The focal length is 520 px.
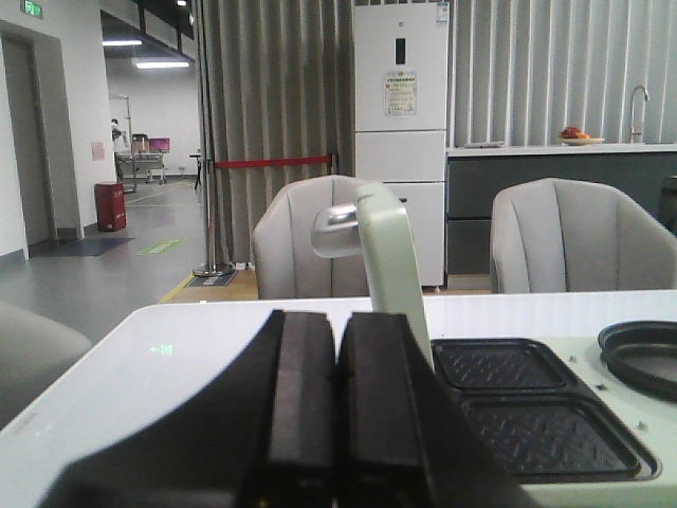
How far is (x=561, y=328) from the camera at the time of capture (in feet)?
2.549

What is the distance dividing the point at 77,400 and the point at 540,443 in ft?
1.631

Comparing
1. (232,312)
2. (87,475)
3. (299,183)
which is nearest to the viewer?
(87,475)

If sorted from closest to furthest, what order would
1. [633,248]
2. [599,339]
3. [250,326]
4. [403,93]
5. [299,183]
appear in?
[599,339], [250,326], [633,248], [299,183], [403,93]

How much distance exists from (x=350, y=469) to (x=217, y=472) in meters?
0.018

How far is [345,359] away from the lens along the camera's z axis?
0.098 m

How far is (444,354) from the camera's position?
0.566m

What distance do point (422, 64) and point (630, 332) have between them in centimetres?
284.3

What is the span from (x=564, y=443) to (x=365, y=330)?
36.8 cm

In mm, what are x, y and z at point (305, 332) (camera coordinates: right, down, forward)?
(-7, 21, 107)

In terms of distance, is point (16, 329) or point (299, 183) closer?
point (16, 329)

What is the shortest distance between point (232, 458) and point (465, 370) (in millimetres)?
491

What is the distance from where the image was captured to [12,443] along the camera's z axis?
518mm

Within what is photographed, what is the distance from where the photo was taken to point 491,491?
0.221 ft

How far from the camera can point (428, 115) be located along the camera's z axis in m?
3.236

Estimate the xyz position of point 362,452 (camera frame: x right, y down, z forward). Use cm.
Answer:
(0.3, 3.1, 7.2)

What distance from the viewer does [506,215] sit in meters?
1.359

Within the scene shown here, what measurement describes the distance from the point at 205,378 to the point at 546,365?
1.301ft

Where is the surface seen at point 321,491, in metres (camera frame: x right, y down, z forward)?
(-0.003, 0.036, 0.073)

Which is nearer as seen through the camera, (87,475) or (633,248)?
(87,475)

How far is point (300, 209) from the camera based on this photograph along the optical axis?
1623mm

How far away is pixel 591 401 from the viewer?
0.454m

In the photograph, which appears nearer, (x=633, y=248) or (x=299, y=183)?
(x=633, y=248)
